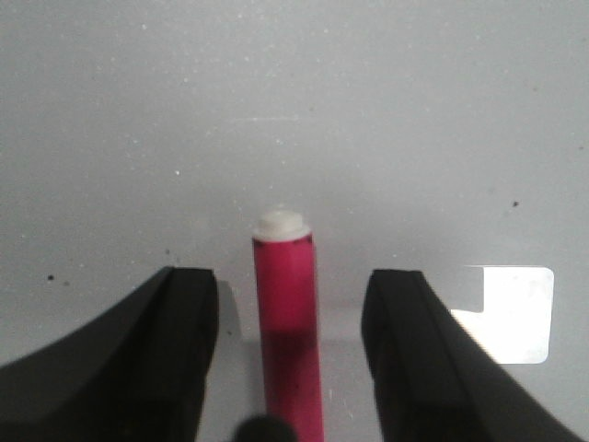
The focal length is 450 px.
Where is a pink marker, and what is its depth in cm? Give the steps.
Location: (282, 241)
Opposite edges: (260, 328), (316, 324)
Size in pixels = √((316 - 260)² + (328 - 324)²) = 56 px
Real size ≈ 1.5 cm
Distance = focal length × real size / size in pixels = 450 × 1.5 / 56 = 12.1 cm
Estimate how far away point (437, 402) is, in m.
0.073
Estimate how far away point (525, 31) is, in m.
0.122
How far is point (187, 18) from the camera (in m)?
0.124
